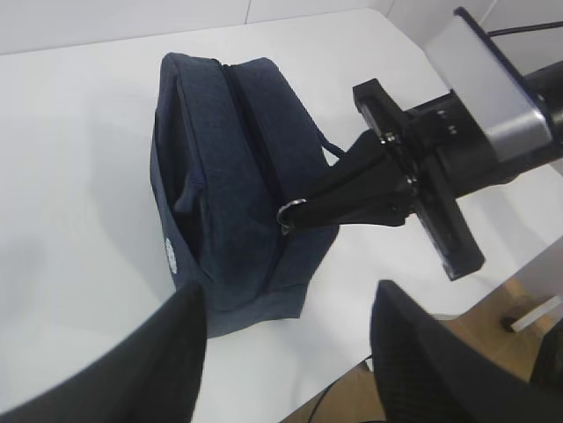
Estimate how far point [202, 163] lies from point [556, 362] in the physical scene. Answer in millimetres. Roughly is fine. Just the number. 471
What margin of depth does point [556, 362] have over point [213, 129] in millimetres? Roughly is fine. Just the number. 184
From this vantage point, how far off is point [437, 203] in millimetres? Roughly is fine. Just the number. 238
Does the camera see point [123, 409] at a greater distance than point [142, 300]? No.
In this picture, how far from the camera is point [202, 163] in millimetres? Roughly is fine. Just the number. 296
Find the depth of point [95, 226]. Answer in millimetres. Roughly is fine. Just the number. 472
Please determine how far apart point [213, 129] and point [95, 226] are. Answer in millimetres. Roughly is fine. Just the number. 233
how far is it point [123, 409] to point [437, 203]
Answer in millimetres. Roughly is fine. Just the number. 207
